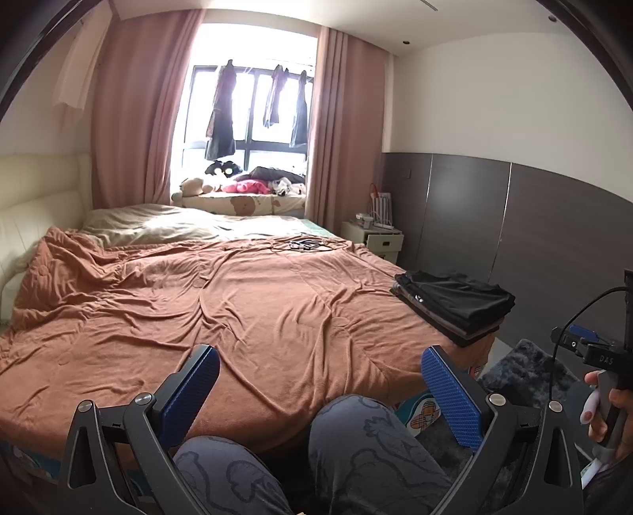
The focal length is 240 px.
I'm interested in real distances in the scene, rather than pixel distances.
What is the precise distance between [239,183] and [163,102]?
97.7 cm

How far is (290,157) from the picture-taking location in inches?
89.99

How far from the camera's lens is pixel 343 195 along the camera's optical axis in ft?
6.672

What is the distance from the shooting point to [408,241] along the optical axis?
6.448 feet

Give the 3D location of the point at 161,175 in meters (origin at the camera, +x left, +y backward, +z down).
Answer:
(1.106, -1.348, -0.693)

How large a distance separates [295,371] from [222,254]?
0.693 metres

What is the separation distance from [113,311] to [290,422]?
596 mm

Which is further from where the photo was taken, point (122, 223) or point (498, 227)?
point (498, 227)

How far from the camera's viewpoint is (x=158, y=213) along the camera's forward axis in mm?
1301

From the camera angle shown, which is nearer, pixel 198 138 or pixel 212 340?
pixel 212 340

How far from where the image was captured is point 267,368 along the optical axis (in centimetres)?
44.0

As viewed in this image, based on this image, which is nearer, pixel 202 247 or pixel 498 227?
pixel 202 247

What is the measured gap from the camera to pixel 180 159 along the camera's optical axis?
5.204 feet

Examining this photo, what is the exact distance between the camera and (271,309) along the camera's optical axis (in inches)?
25.90

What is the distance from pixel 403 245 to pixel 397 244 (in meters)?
0.079

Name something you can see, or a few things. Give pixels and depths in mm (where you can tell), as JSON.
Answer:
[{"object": "rust-brown blanket", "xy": [237, 308], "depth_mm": 644}, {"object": "window", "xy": [199, 105]}]

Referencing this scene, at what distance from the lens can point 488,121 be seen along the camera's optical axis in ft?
3.610

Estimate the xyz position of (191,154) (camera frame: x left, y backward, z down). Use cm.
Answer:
(117.1, -182.4, -110.1)
